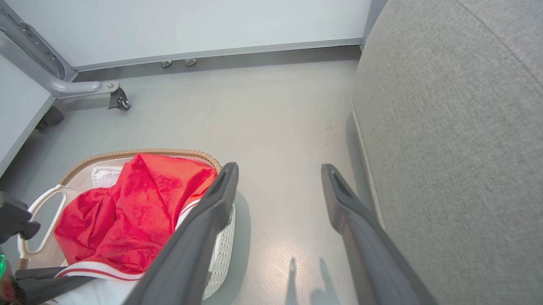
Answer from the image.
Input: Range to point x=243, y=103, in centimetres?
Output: 59.9 cm.
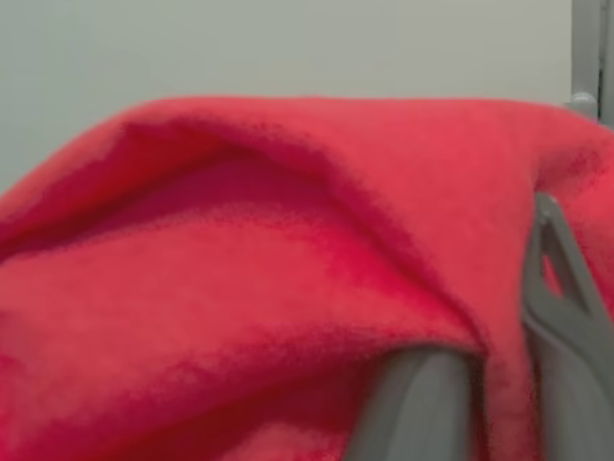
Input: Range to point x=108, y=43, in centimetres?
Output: 74.0 cm.
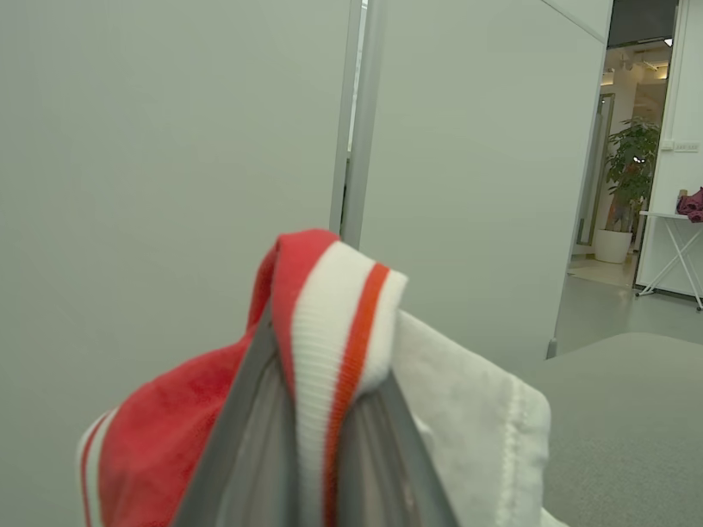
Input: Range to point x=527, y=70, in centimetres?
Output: 114.3 cm.
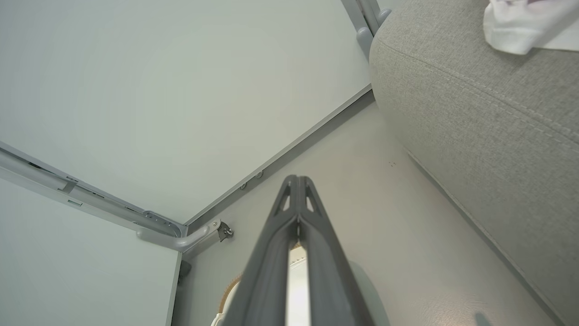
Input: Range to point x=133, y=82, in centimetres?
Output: 57.8 cm.
